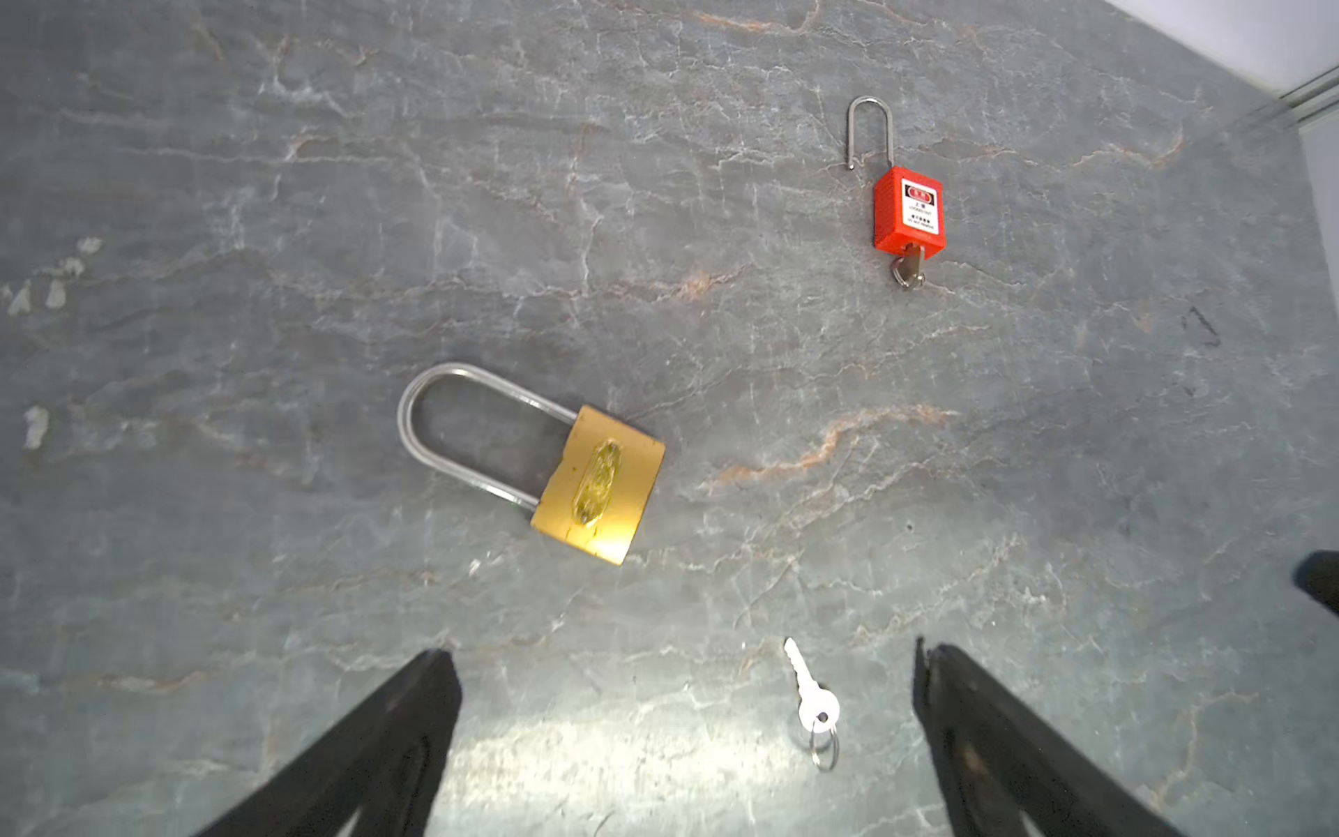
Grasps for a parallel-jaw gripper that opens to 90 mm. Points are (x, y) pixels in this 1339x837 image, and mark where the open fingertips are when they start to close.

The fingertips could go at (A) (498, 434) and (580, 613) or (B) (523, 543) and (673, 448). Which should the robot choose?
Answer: B

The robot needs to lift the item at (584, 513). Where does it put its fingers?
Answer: [[534, 455], [660, 513]]

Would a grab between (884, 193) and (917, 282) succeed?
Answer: No

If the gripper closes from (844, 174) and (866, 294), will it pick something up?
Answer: No

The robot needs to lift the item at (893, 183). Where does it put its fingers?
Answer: [[847, 223], [951, 255]]

